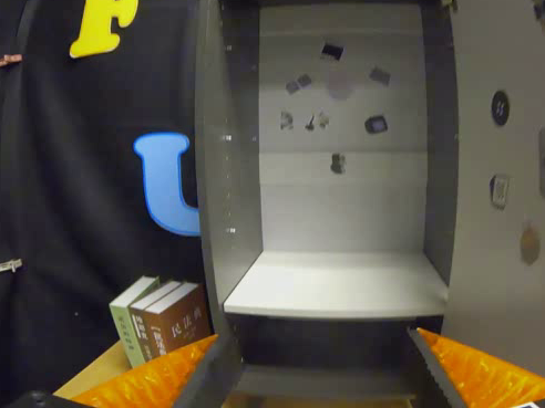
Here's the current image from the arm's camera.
<question>Find a flat pale shelf and give the pixel. Not visible? Then just say "null".</question>
<answer>column 336, row 284</answer>
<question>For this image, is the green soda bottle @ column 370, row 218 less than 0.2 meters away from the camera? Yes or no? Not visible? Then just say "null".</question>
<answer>null</answer>
<question>At which pixel can you see the grey cabinet, and how far away, in m? Not visible? Then just say "null".</question>
<answer>column 223, row 136, 0.541 meters</answer>
